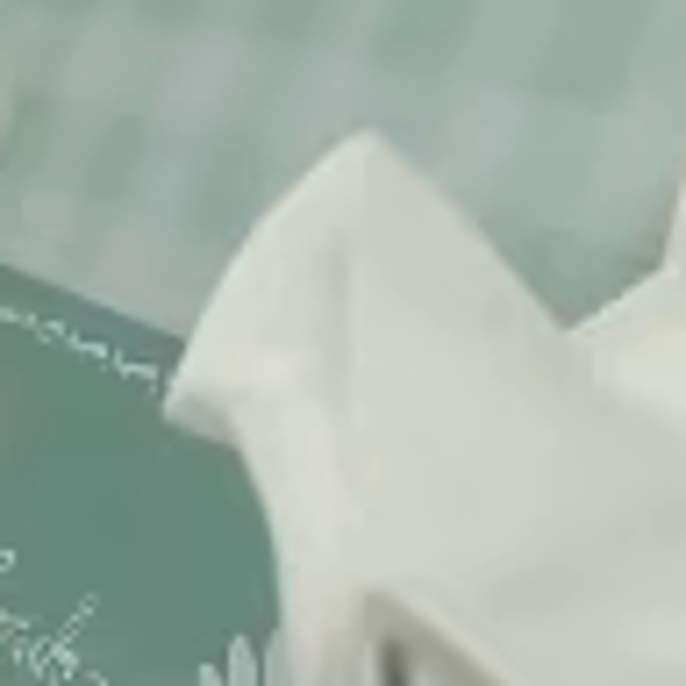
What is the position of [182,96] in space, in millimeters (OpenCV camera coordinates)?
(-70, -107, 738)

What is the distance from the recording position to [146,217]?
735 mm

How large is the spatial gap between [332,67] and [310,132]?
26mm

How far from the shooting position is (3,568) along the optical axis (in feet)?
2.43

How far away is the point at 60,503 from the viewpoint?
28.35 inches

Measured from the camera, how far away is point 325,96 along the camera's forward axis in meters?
0.66

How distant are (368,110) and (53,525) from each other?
23.1 centimetres

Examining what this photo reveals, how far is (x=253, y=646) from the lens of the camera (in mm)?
595

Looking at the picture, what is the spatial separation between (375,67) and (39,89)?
0.848 ft

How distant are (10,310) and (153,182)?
115 millimetres

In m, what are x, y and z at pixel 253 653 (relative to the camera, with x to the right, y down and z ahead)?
(-0.033, 0.114, 0.593)

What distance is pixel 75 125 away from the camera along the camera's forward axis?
0.80 metres

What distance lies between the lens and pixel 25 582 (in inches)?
28.46

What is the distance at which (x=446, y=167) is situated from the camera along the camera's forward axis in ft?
1.96

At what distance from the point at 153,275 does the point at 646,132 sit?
263 millimetres

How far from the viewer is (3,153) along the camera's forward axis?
852 millimetres

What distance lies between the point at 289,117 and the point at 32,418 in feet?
0.64

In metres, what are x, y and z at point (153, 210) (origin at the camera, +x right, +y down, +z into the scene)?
(-0.083, -0.057, 0.733)
